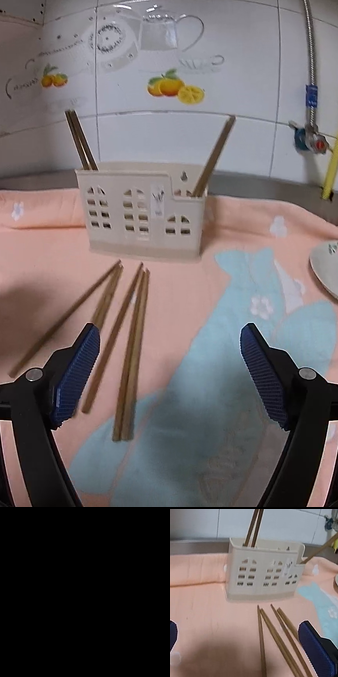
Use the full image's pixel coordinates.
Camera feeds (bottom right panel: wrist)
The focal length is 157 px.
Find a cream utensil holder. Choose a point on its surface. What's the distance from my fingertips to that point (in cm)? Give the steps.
Where the fingertips would meet: pixel (237, 619), depth ~ 13.1 cm
Cream utensil holder: pixel (263, 573), depth ~ 34.2 cm
Ahead = object depth - fingertip depth = 34.2 - 13.1 = 21.1 cm
Right of the fingertips ~ 5.6 cm
Down from the fingertips ~ -4.6 cm
Distance = sqrt(ahead**2 + right**2 + down**2) = sqrt(21.1**2 + 5.6**2 + (-4.6)**2) = 22.3 cm
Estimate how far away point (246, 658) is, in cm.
25.1
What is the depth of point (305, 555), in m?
0.487
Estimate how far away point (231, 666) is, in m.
0.234
